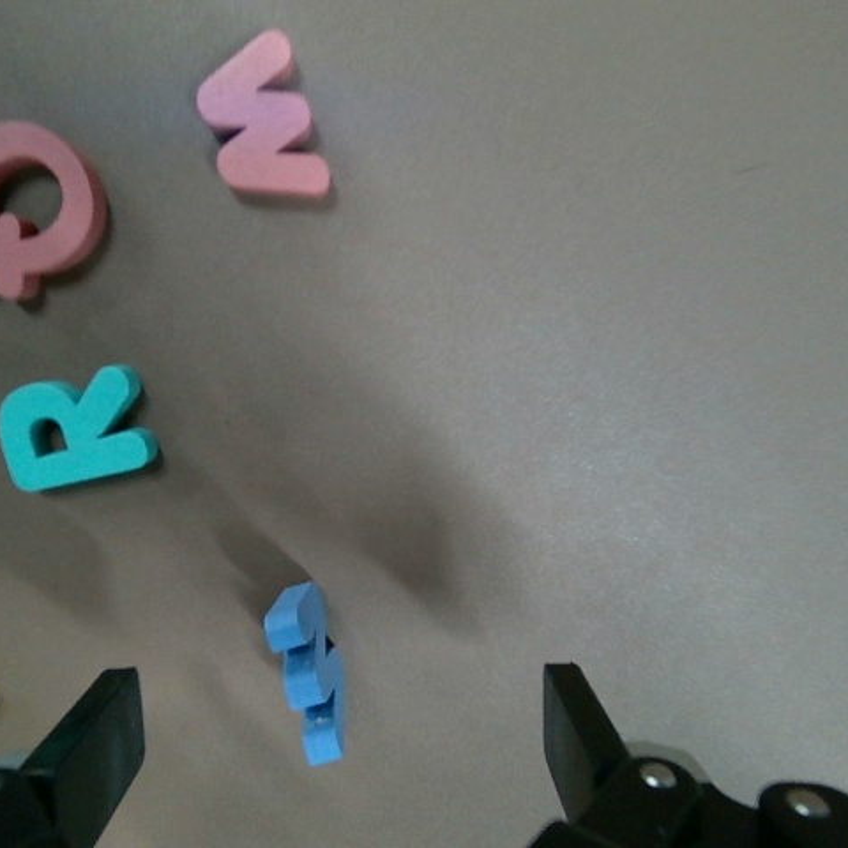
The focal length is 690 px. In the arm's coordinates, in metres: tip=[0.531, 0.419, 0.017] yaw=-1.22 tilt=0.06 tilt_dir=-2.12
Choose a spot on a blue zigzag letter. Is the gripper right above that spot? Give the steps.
Blue zigzag letter: pixel (306, 682)
Spot straight below the gripper: (344, 655)
Gap right in the image ≈ -0.008 m
Gap up in the image ≈ 0.003 m
Image right, in the arm's axes = (cos(yaw), sin(yaw)) = (cos(-1.22), sin(-1.22)) = (0.344, -0.939)
Image up, in the arm's axes = (-sin(yaw), cos(yaw)) = (0.939, 0.344)
Move = gap right × image right + gap up × image up = -0.008 × (0.344, -0.939) + 0.003 × (0.939, 0.344) = (0.000, 0.009) m
Goal = tip + move = (0.531, 0.419) + (0.000, 0.009) = (0.531, 0.428) m
Length of the move = √(0.000² + 0.009²) = 0.009 m
Lined up (within 0.02 m)? 0.009 < 0.02, so yes
